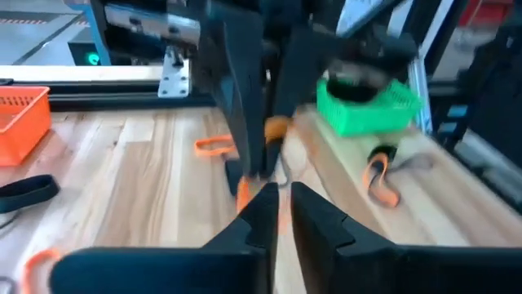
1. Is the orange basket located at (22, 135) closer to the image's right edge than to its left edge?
No.
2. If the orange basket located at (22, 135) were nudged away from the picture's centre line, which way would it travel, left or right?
Left.
